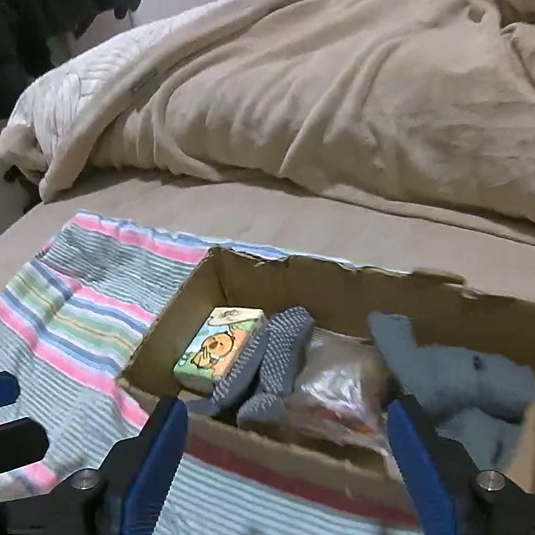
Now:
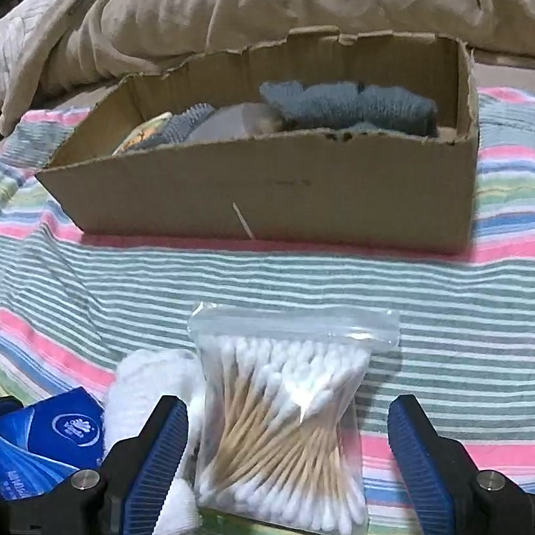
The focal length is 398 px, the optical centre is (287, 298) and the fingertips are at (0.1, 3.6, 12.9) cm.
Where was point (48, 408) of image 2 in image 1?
out of view
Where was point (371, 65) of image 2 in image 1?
[483, 316]
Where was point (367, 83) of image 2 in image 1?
[482, 356]
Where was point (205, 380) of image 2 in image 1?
out of view
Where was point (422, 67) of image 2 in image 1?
[530, 326]
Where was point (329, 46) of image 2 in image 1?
[451, 293]
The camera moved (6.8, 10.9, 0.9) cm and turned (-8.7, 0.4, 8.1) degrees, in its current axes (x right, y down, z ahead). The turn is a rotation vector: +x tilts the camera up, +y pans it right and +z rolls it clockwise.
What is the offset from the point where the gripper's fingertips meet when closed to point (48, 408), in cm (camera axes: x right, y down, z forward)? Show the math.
In image 1: out of view, so can't triangulate
Estimated depth ≈ 16.6 cm
Right of the camera ≈ -11.9 cm
Down from the camera ≈ 5.5 cm
From the fingertips = (right, down, depth) - fingertips = (-11.9, 5.5, 16.6) - (0.1, 3.6, 12.9) = (-12.0, 1.9, 3.7) cm
If I closed now, would that point be between the fingertips? no
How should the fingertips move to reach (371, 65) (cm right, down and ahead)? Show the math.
In image 1: (483, 316)
Lens distortion: too large to triangulate
Estimated depth ≈ 21.4 cm
Right of the camera ≈ 5.2 cm
Down from the camera ≈ -14.5 cm
From the fingertips = (right, down, depth) - fingertips = (5.2, -14.5, 21.4) - (0.1, 3.6, 12.9) = (5.1, -18.1, 8.5) cm
If I closed now, would that point be between the fingertips? no
